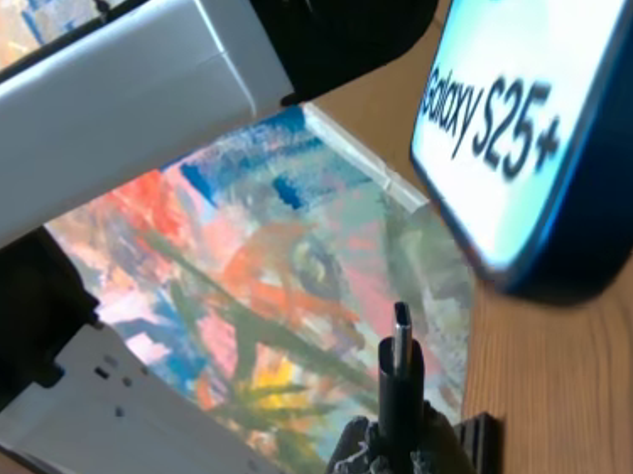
Q1. depth from camera for the spot at pixel <297, 297>
Use a full sentence.
A1. The range from the camera to the spot at pixel <297, 297> is 104.3 centimetres.

Q2. depth from camera for the spot at pixel <105, 263>
Use a full sentence.
A2. The camera sees the spot at pixel <105, 263> at a depth of 115.3 centimetres.

Q3. At what distance from the camera does the spot at pixel <297, 294> appear? Use a full sentence.
A3. The spot at pixel <297, 294> sits 103.6 centimetres from the camera.

Q4. What's the depth of the spot at pixel <255, 356> in this frame? Use a full sentence.
A4. In camera coordinates, the spot at pixel <255, 356> has a depth of 118.5 centimetres.

Q5. How far into the scene is the spot at pixel <318, 210>, counting from the camera? Use a full sentence.
A5. From where the picture was taken, the spot at pixel <318, 210> is about 91.3 centimetres away.

Q6. From where this photo was taken, how far away is the spot at pixel <174, 294>? Use a full sentence.
A6. As far as I can tell, the spot at pixel <174, 294> is 114.7 centimetres from the camera.

